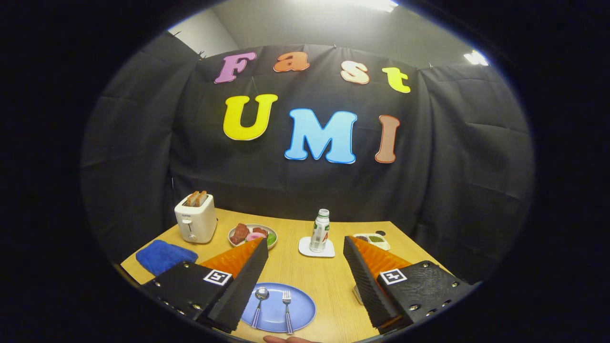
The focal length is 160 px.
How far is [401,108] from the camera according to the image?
67.6cm

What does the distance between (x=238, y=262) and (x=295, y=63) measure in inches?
37.66

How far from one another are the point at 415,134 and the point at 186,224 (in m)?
1.157

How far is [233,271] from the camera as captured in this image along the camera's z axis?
75mm

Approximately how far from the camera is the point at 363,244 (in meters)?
0.122

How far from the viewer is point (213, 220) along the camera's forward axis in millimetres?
543

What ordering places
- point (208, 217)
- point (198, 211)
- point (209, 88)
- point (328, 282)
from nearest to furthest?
1. point (328, 282)
2. point (198, 211)
3. point (208, 217)
4. point (209, 88)

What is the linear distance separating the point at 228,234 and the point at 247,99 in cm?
72.4

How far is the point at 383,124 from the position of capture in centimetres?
69.4

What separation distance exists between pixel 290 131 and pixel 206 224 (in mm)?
580

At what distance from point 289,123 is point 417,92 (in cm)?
83.2

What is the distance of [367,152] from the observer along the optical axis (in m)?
0.721

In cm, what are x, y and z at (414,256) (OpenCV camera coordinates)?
(44.5, 38.1, 46.9)

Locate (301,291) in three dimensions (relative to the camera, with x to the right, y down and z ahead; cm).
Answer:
(-2.0, 33.2, 29.6)

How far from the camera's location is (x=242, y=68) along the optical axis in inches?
24.56

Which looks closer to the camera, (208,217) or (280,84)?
(208,217)

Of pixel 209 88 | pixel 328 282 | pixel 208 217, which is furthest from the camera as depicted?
pixel 209 88

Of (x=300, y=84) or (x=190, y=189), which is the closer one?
(x=300, y=84)

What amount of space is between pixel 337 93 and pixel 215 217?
2.904 ft

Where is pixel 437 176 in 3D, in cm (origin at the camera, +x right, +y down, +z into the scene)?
(73.9, -0.9, 68.3)

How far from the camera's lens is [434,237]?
0.634 meters

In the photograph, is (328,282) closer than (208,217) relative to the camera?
Yes

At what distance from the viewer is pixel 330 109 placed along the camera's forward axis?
2.235 feet
